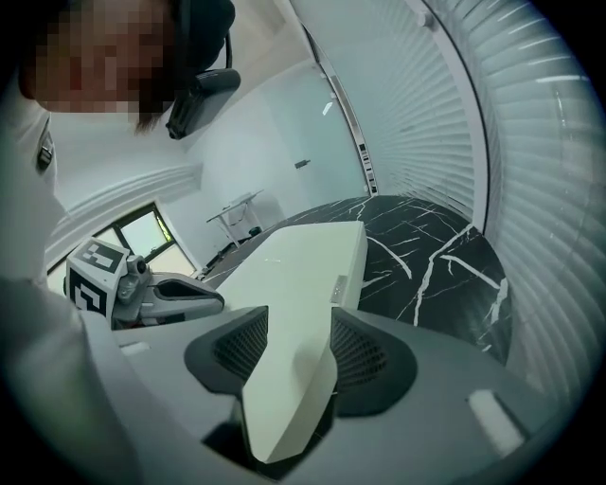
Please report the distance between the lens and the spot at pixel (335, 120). roughly 5.1 feet
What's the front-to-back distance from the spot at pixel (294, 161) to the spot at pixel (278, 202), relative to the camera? roughly 1.8 feet
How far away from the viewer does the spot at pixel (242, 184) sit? roughly 8.2 feet
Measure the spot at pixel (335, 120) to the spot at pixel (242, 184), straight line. roughly 6.2 feet
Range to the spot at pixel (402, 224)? roughly 1.0 feet
